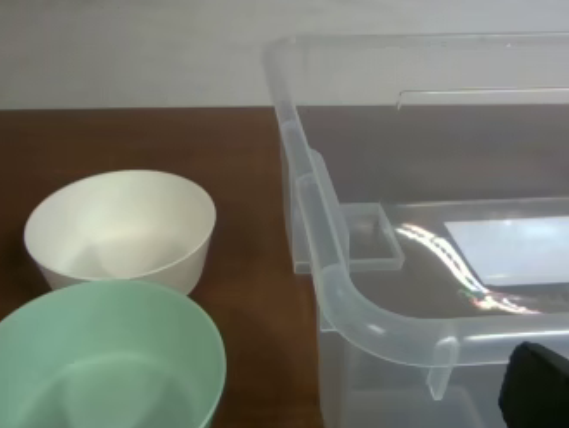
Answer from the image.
1. Which side, left or right, should the arm veer to avoid clipping the bowl seen at 123,227?
right
2. If the bowl seen at 123,227 slid sideways at a constant speed, which way, right or left, would get it out of the photo sooner?
left
